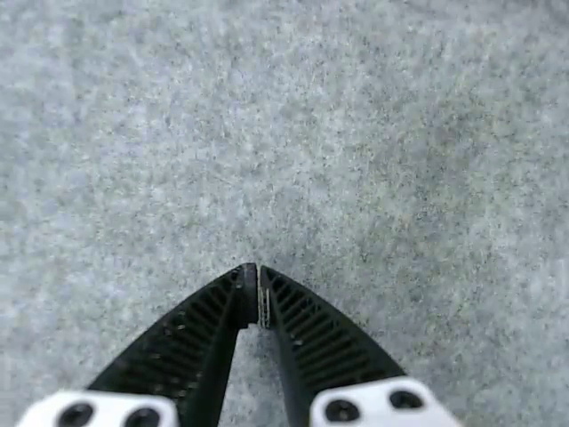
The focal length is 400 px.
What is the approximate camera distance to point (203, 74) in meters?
0.147

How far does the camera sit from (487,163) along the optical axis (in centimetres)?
15.2

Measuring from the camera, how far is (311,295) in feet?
0.373

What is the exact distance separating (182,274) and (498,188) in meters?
0.118

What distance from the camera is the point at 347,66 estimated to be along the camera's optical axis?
0.154 metres

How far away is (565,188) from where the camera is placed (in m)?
0.152

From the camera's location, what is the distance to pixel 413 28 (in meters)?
0.160

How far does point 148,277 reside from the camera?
0.132 m

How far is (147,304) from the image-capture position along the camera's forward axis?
131 millimetres

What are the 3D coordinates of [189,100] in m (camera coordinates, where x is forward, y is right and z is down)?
(0.145, -0.030, -0.038)

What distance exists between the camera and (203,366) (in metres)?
0.088

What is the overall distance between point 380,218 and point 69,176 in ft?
0.357

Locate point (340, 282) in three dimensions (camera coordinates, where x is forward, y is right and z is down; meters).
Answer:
(0.139, 0.023, 0.026)

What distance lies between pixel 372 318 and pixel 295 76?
0.300 ft

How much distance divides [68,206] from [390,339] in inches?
4.62

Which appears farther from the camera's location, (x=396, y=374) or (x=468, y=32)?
(x=468, y=32)

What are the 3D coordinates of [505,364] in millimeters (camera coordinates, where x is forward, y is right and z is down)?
(138, 79, 53)

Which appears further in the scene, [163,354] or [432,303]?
[432,303]

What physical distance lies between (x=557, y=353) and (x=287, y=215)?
0.105 meters

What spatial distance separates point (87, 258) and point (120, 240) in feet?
0.038

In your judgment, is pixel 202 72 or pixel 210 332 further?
pixel 202 72
